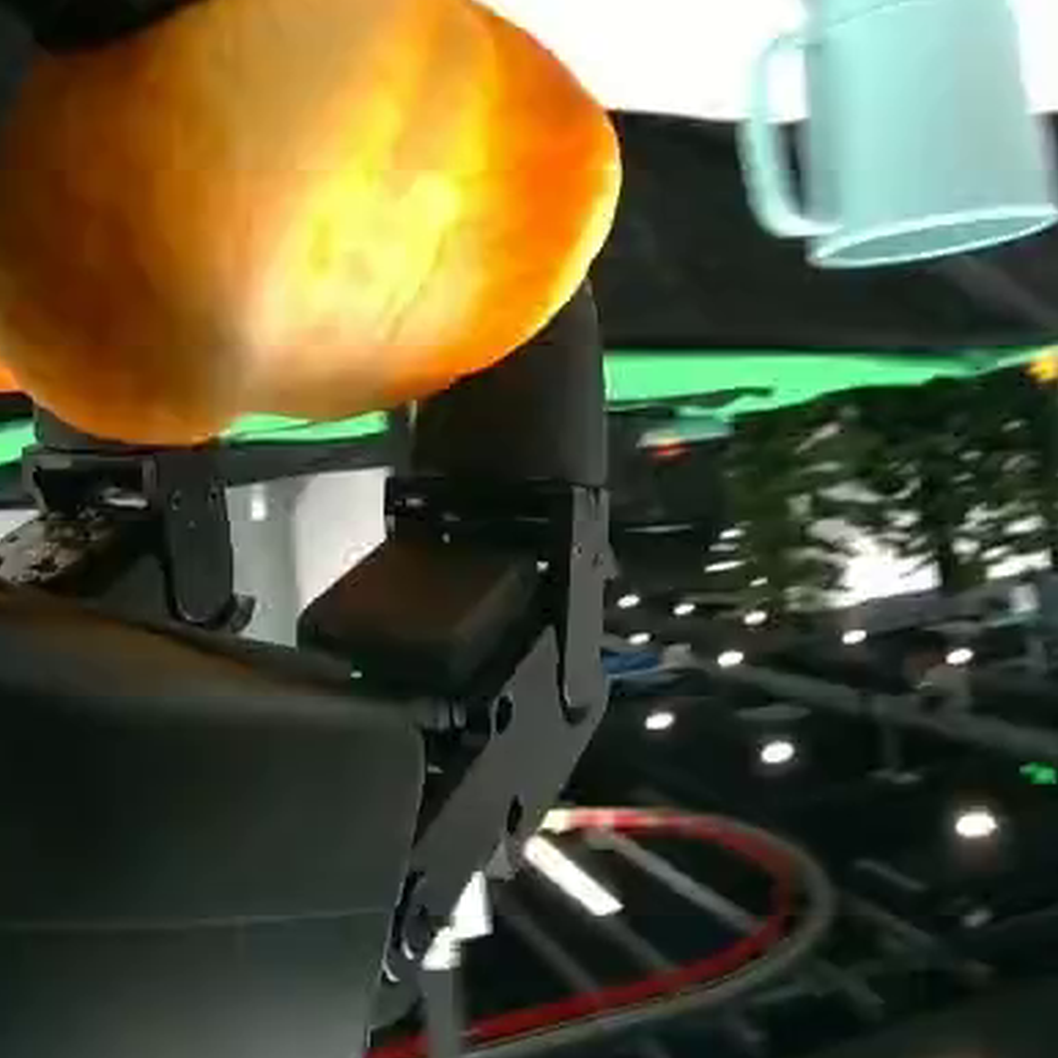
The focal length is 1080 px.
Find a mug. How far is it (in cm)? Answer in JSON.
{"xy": [930, 160], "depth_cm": 33.6}
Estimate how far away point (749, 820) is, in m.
4.902
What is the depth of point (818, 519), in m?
3.960
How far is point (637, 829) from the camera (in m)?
5.101
